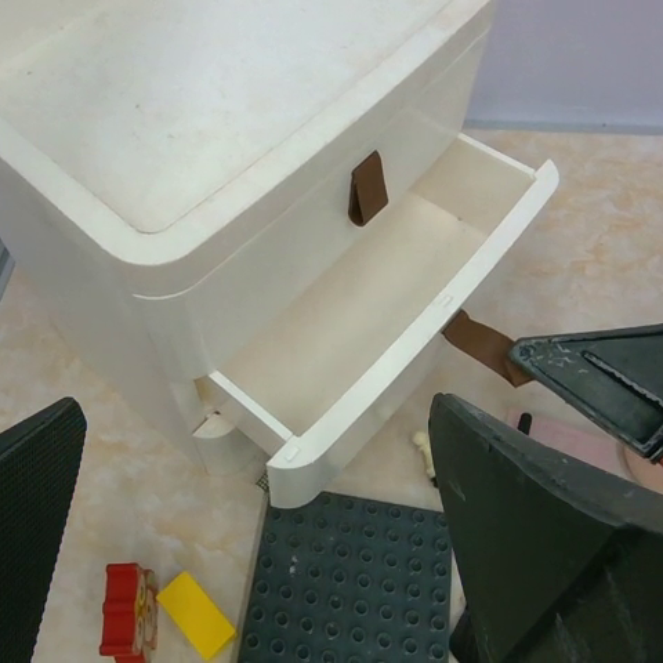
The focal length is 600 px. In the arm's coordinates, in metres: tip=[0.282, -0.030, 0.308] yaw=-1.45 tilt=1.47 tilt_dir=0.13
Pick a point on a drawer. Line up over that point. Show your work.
Drawer: at (333, 365)
Where the gripper would land: (277, 607)
Offset right in the picture ~ 0.039 m
Offset up in the picture ~ 0.131 m
Picture right, in the arm's axes = (cos(yaw), sin(yaw)) = (cos(-1.45), sin(-1.45)) = (0.121, -0.993)
Picture up, in the arm's axes = (-sin(yaw), cos(yaw)) = (0.993, 0.121)
Move = offset right * picture right + offset up * picture up = 0.039 * (0.121, -0.993) + 0.131 * (0.993, 0.121) = (0.135, -0.023) m
New position = tip + move = (0.282, -0.030) + (0.135, -0.023) = (0.417, -0.053) m
Distance to move = sqrt(0.135**2 + (-0.023)**2) = 0.137 m
Lined up before moving (within 0.02 m)? 0.137 >= 0.02, so no
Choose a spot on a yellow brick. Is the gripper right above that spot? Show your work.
Yellow brick: at (183, 597)
Where the gripper would land: (277, 607)
Offset right in the picture ~ -0.060 m
Offset up in the picture ~ 0.004 m
Picture right, in the arm's axes = (cos(yaw), sin(yaw)) = (cos(-1.45), sin(-1.45)) = (0.121, -0.993)
Picture up, in the arm's axes = (-sin(yaw), cos(yaw)) = (0.993, 0.121)
Move = offset right * picture right + offset up * picture up = -0.060 * (0.121, -0.993) + 0.004 * (0.993, 0.121) = (-0.003, 0.060) m
New position = tip + move = (0.282, -0.030) + (-0.003, 0.060) = (0.279, 0.030) m
Distance to move = sqrt((-0.003)**2 + 0.060**2) = 0.060 m
Lined up (within 0.02 m)? 0.060 >= 0.02, so no
